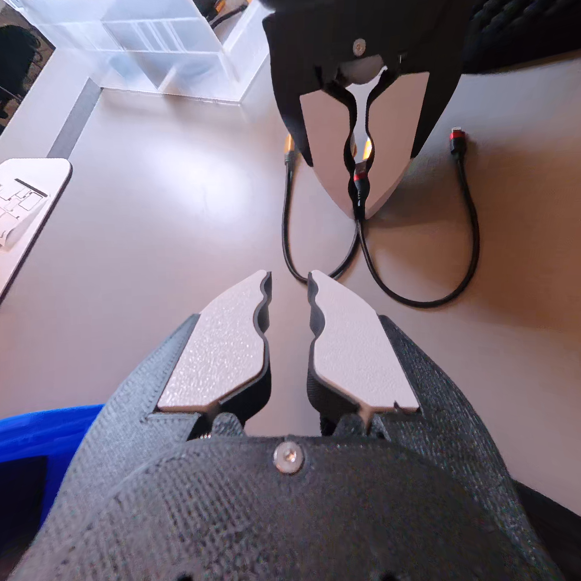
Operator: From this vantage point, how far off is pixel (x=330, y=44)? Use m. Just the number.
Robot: 0.112
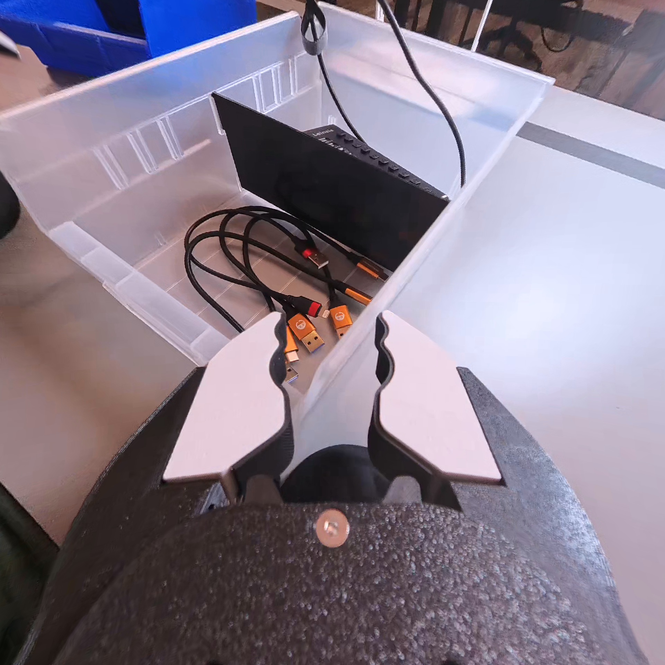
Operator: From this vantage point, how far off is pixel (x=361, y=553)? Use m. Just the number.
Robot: 0.046
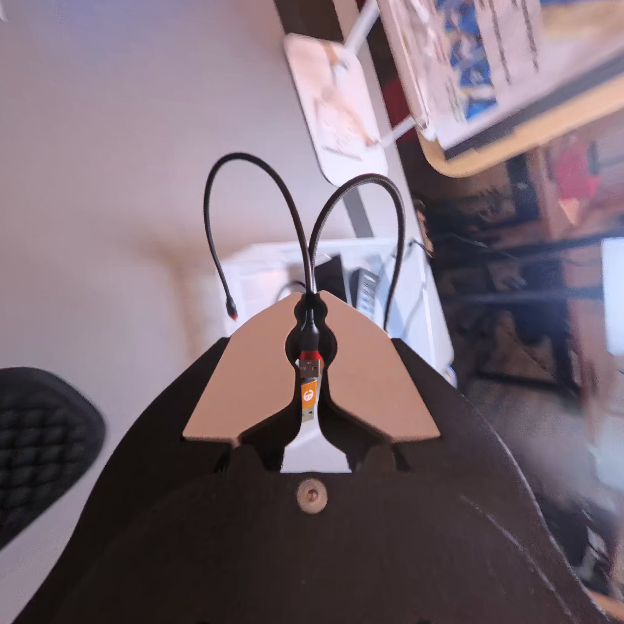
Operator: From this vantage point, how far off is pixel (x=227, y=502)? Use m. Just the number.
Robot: 0.048
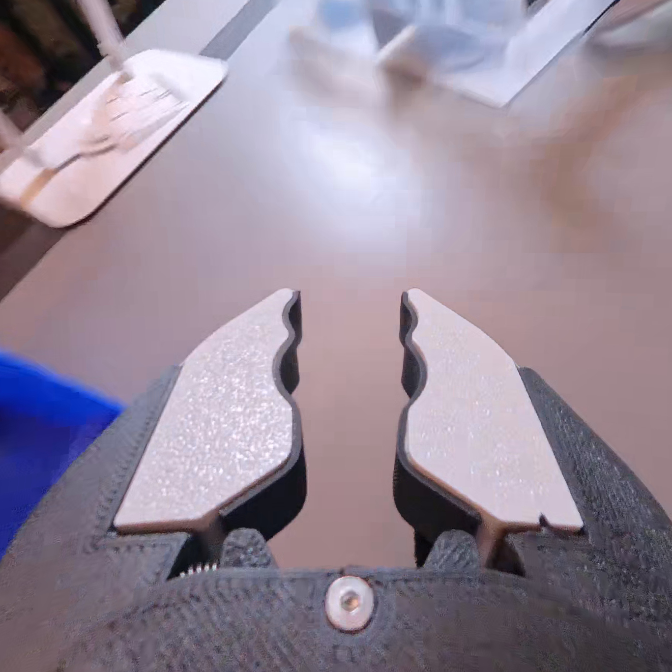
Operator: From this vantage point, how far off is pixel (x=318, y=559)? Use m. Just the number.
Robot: 0.198
